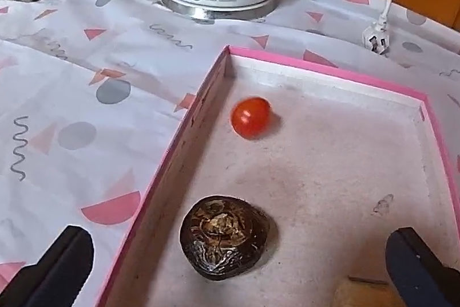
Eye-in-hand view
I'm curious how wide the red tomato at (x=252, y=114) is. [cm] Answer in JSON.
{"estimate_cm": 3.1}
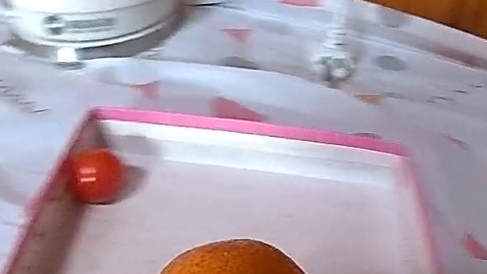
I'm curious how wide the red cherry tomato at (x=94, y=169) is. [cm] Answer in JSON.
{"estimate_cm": 2.8}
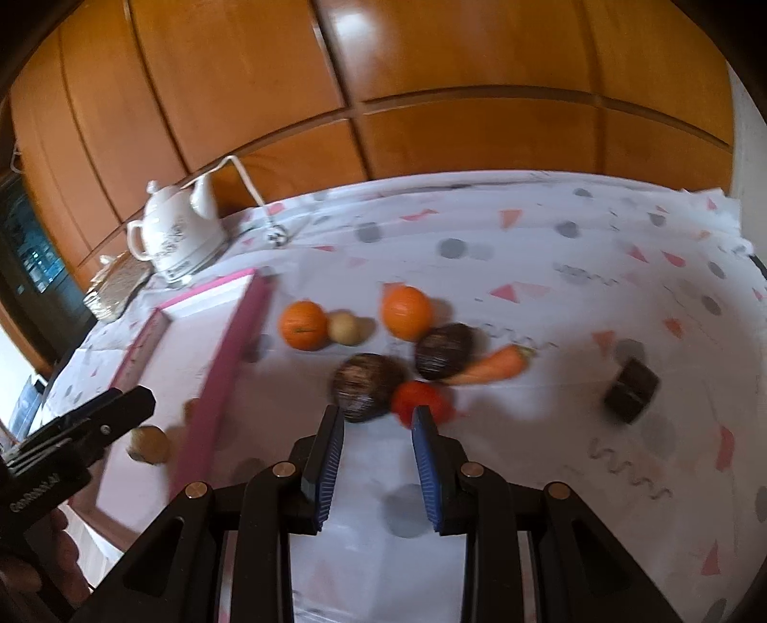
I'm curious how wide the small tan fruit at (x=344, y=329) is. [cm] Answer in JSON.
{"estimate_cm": 2.5}
